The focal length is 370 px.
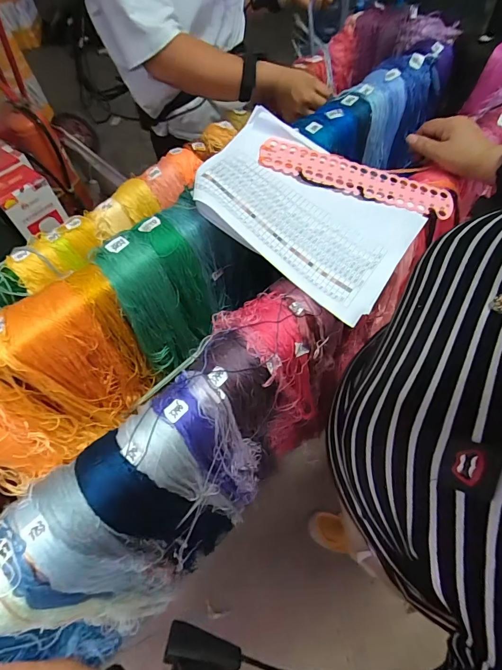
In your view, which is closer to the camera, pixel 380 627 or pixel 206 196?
pixel 206 196

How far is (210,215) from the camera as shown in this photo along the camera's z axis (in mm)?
496

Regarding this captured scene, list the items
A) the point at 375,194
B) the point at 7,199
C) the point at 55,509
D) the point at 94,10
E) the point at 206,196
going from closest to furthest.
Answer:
the point at 55,509, the point at 206,196, the point at 375,194, the point at 94,10, the point at 7,199

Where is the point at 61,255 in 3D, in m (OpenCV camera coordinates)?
(-0.320, -0.134, 0.627)

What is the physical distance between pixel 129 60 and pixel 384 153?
525mm

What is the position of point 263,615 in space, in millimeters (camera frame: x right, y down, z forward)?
(38, 856, 1129)

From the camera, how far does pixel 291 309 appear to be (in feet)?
1.591

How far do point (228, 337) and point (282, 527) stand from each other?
1.061 m

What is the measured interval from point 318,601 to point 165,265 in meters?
1.179

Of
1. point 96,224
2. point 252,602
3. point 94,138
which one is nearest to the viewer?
point 96,224

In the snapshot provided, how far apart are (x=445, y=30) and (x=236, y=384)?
871mm

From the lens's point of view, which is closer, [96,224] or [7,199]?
[96,224]

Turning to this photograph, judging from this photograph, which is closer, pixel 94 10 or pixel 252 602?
pixel 94 10

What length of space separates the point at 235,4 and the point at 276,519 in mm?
1475

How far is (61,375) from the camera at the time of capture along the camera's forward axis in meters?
0.474

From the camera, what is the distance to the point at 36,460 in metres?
0.515

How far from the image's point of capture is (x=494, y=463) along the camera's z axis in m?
0.202

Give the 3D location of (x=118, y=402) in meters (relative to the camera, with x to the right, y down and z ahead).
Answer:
(-0.207, 0.106, 0.578)

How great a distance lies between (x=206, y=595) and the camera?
3.788 ft

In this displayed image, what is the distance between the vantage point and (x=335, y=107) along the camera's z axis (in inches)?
25.27

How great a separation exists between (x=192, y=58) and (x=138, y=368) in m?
0.571

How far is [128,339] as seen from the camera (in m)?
0.538

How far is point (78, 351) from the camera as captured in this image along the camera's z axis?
469mm
